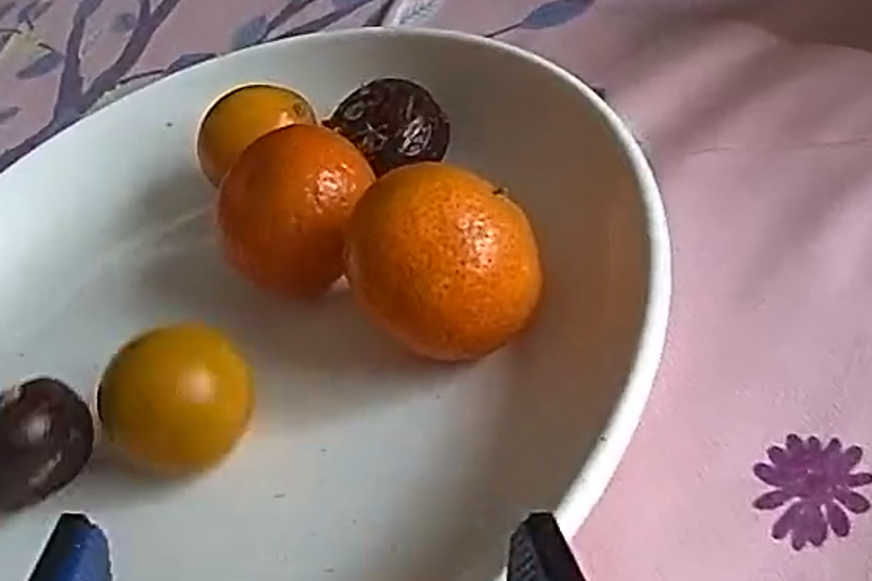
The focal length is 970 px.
To stop the dark fruit at [32, 438] from being pushed sideways into the big orange at [441, 261], which side of the dark fruit at [32, 438] should a stopper go on, left or right, as the camera sees it? right
A hand reaching in from which edge of the photo is more likely to knock the dark fruit at [32, 438], left or right? left
